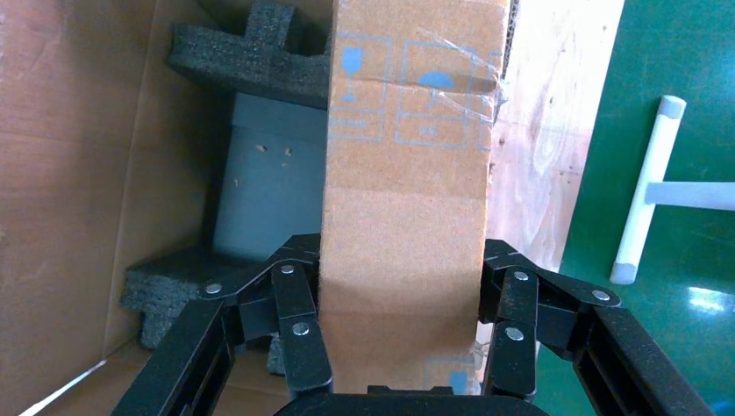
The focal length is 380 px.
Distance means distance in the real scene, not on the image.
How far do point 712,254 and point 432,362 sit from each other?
1356 mm

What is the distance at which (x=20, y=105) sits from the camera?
0.254 m

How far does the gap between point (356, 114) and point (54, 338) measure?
0.366 metres

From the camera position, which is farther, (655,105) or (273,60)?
(655,105)

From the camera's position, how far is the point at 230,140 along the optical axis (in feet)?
1.612

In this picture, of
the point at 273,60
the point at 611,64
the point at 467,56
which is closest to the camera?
the point at 467,56

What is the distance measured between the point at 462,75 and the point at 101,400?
41.7 cm

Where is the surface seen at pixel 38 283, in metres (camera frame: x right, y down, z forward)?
(-0.258, 0.059, 0.297)

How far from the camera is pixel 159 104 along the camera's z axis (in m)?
0.402

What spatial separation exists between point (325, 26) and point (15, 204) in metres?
0.308

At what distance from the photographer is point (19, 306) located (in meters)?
0.286

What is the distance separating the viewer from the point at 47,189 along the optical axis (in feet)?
0.943

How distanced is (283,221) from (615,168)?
0.945 m

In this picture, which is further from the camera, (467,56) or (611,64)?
(611,64)

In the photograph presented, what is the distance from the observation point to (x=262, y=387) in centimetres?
40.6

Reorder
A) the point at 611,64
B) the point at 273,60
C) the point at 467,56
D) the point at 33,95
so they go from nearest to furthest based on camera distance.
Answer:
the point at 467,56 < the point at 33,95 < the point at 273,60 < the point at 611,64

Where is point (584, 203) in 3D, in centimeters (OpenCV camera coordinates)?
(59.0, -1.3, 103.2)

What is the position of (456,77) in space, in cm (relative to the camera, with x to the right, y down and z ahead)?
(2.7, -3.9, 11.5)

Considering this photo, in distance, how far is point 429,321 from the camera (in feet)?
0.399

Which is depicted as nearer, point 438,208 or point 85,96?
point 438,208

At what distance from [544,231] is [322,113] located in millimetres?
741

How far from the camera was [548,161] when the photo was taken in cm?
94.7

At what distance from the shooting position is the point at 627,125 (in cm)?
100.7
